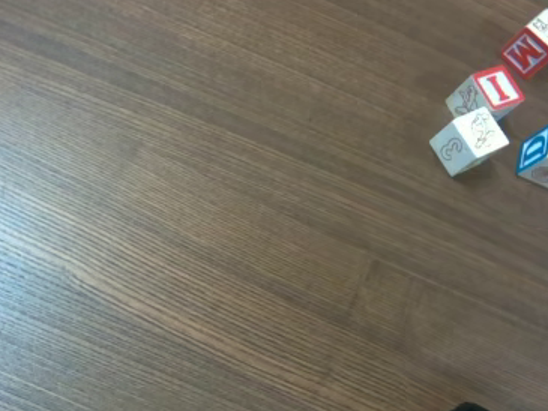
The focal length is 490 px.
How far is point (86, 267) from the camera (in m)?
0.282
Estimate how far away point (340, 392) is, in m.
0.283
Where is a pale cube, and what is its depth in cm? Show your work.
Pixel: (472, 137)
Opposite edges: (454, 121), (481, 161)
Apparent span = √((481 − 454)² + (161 − 121)²) = 48 px
True span ≈ 3.1 cm
Distance from the camera = focal length × true span / apparent span = 490 × 3.1 / 48 = 31.6 cm
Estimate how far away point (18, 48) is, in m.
0.319
